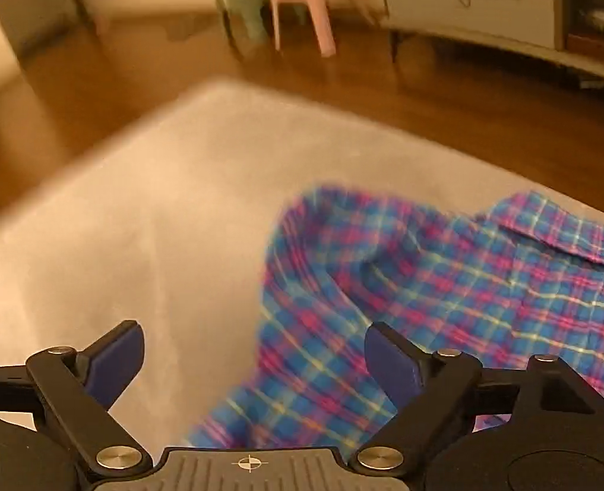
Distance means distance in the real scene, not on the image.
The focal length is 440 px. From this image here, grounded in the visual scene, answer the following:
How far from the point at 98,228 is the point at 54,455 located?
1.207 feet

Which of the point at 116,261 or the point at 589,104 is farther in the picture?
the point at 589,104

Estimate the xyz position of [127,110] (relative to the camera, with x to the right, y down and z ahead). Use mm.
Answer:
(-828, -653, 1930)

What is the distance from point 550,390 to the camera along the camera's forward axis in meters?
0.075

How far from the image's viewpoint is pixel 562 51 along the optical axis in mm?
981

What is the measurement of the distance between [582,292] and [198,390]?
238mm

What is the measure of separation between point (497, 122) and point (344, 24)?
3.783 ft

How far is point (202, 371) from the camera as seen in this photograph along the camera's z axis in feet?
0.827

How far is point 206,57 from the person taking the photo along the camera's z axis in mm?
2135

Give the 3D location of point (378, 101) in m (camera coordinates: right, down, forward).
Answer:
(0.261, -0.478, 1.410)

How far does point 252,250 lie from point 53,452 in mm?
264

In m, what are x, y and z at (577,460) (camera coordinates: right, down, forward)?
(0.045, 0.034, 0.055)

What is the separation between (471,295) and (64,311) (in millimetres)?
300

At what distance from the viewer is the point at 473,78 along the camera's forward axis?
1.362 m

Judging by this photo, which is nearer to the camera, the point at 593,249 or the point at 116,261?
the point at 593,249

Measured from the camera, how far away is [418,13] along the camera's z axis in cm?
126.7

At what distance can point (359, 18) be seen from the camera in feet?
6.310

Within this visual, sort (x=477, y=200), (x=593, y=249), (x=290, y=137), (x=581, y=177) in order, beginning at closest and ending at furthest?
(x=593, y=249) → (x=477, y=200) → (x=290, y=137) → (x=581, y=177)

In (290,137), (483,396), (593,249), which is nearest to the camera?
(483,396)

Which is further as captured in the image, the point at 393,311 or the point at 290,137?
the point at 290,137

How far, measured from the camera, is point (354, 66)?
1.634m

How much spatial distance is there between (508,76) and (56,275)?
1.477 metres

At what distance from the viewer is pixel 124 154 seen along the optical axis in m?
0.476
